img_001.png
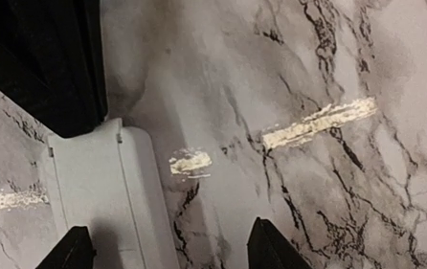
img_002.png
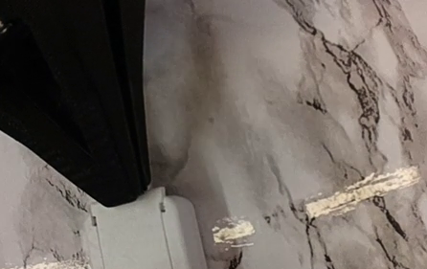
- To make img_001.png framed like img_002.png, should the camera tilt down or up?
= up
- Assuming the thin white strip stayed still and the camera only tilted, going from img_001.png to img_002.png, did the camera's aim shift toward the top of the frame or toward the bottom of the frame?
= toward the top of the frame
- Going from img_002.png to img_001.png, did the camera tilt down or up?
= down
